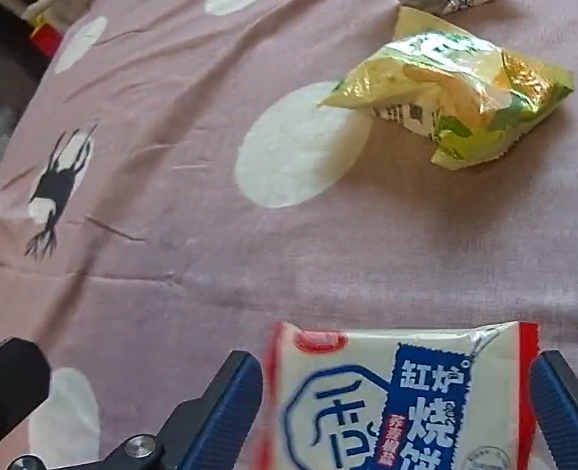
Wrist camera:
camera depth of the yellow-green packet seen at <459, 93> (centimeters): 13.9
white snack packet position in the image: <394, 432>
